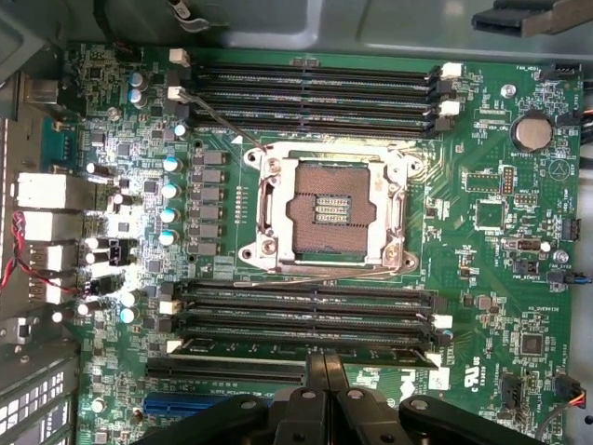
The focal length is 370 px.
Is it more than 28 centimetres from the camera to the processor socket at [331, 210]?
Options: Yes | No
No
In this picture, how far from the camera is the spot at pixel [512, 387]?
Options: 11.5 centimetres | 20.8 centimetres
20.8 centimetres
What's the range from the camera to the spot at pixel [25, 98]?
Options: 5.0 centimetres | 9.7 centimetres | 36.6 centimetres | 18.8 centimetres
18.8 centimetres
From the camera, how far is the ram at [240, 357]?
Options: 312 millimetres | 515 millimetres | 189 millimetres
189 millimetres
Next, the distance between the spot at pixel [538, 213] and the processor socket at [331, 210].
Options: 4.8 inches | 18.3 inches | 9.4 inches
4.8 inches
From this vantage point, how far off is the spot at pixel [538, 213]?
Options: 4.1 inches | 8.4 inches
8.4 inches
